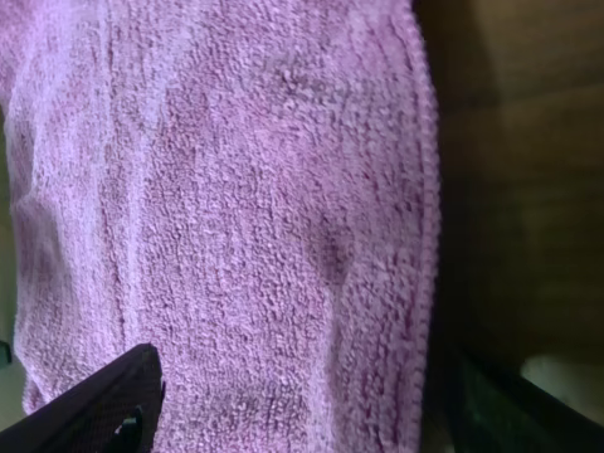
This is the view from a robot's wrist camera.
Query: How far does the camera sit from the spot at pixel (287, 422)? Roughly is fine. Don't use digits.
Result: five inches
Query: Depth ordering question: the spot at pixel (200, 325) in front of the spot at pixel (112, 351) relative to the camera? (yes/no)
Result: yes
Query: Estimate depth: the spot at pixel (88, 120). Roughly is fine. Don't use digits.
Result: eight inches
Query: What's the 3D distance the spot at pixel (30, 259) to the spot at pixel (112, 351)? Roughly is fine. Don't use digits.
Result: four inches
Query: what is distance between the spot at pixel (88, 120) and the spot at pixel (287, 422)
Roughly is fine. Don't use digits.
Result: seven inches
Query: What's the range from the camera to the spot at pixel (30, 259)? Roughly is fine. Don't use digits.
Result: ten inches
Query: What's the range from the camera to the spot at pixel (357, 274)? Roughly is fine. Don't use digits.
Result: four inches
